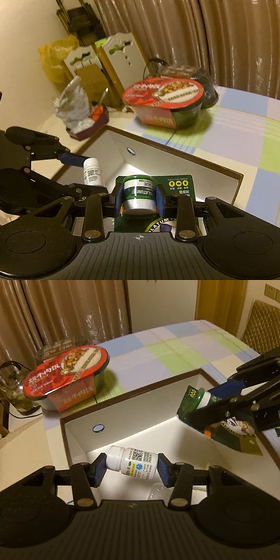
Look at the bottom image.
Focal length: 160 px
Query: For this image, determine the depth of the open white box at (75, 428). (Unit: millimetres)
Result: The camera is 227 mm from the open white box at (75, 428).
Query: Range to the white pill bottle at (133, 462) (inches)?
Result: Maybe 5.4 in.
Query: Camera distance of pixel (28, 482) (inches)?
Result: The camera is 2.6 in from pixel (28, 482).
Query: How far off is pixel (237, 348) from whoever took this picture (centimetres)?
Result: Depth: 50.6 cm.
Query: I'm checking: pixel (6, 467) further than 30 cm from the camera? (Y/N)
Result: Y
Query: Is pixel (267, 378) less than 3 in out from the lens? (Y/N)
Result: N
